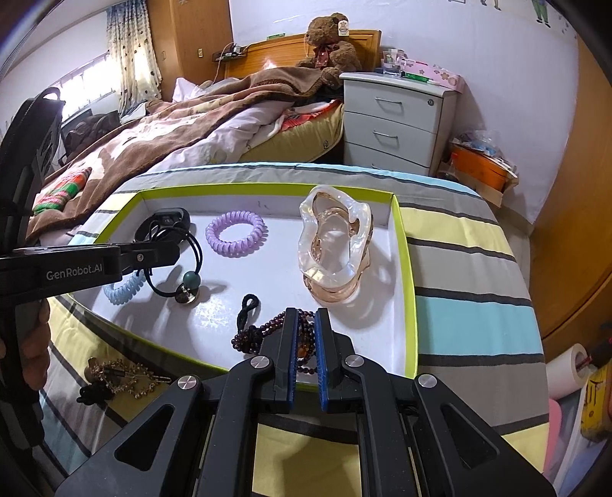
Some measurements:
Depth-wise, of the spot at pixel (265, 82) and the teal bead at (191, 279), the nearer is the teal bead at (191, 279).
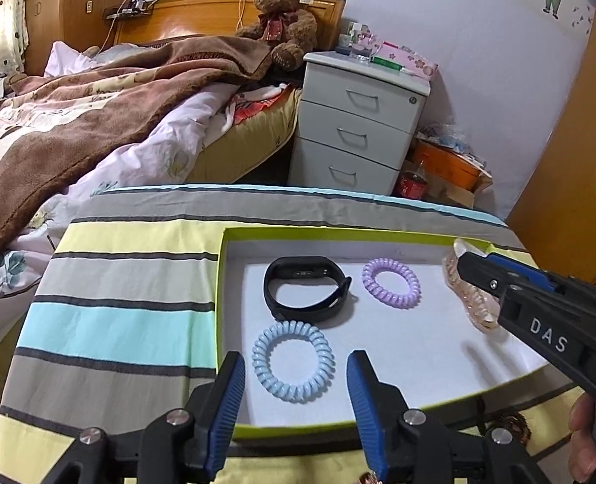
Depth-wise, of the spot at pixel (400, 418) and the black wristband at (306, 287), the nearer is the spot at pixel (400, 418).
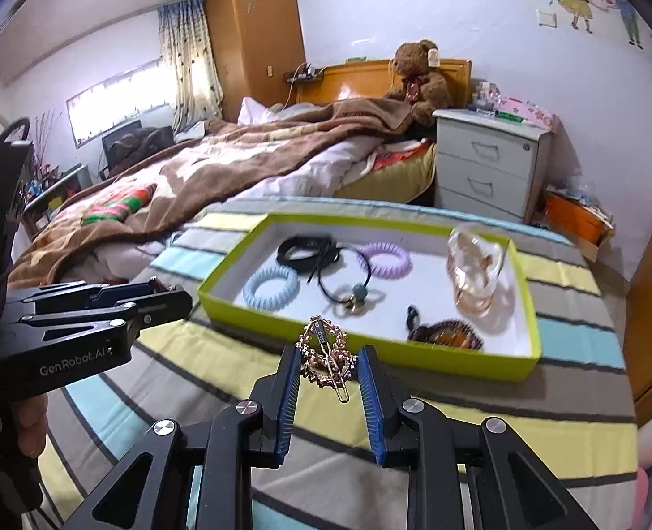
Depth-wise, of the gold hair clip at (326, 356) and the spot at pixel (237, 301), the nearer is the gold hair clip at (326, 356).
